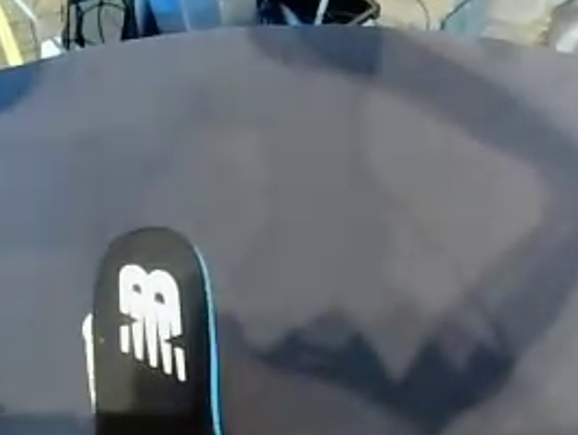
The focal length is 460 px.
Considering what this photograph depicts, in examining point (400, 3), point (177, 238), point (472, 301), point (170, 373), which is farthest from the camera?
point (400, 3)

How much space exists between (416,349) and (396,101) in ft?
0.92

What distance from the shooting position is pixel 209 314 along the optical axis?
21.0cm

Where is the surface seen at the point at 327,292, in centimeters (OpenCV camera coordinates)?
(3.9, 7.4, 45.9)

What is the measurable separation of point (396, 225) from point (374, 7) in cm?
81.9

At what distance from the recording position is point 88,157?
48.3 centimetres

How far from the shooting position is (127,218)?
18.35 inches

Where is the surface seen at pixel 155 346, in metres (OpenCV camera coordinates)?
(-0.061, 0.059, 0.200)

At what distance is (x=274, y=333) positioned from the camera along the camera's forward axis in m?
0.44

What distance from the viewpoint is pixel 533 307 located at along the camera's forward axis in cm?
47.3

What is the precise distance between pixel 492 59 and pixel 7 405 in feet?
2.41

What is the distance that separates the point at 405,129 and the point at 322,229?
0.16 m

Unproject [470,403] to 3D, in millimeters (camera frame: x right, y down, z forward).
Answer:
(202, 186, 438)

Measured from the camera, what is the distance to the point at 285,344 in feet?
1.45

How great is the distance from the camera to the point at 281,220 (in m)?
0.48

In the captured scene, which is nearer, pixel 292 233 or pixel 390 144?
pixel 292 233

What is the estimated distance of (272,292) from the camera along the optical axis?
0.46 meters

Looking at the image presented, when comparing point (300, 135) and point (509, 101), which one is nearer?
point (300, 135)

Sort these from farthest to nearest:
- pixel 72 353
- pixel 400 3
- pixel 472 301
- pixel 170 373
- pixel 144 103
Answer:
pixel 400 3, pixel 144 103, pixel 472 301, pixel 72 353, pixel 170 373

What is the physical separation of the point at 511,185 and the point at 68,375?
1.791 feet

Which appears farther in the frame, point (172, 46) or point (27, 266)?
point (172, 46)

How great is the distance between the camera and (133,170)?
482 mm

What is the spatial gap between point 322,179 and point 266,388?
22.4 cm
